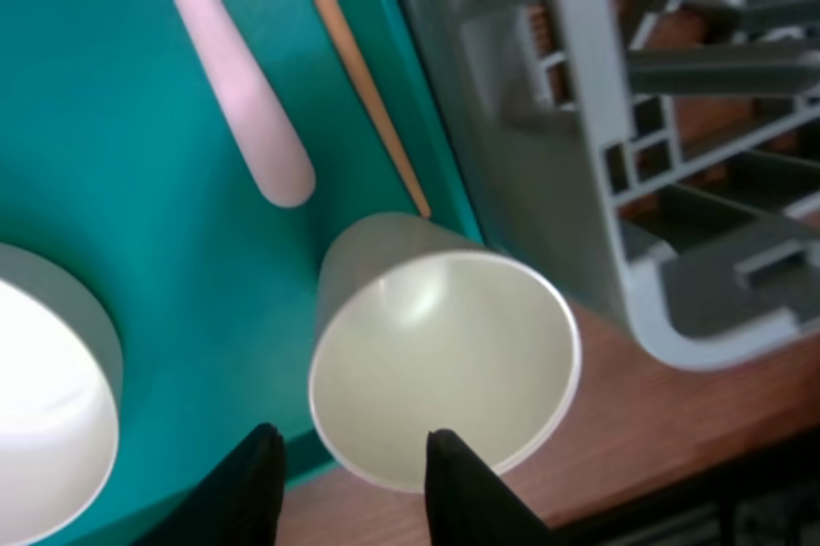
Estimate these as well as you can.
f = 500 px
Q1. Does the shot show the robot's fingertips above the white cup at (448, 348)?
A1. no

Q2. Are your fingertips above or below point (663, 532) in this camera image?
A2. above

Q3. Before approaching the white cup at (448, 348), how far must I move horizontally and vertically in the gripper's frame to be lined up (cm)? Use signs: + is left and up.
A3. (-3.6, -3.5)

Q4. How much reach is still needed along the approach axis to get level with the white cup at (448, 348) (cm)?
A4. 8.5

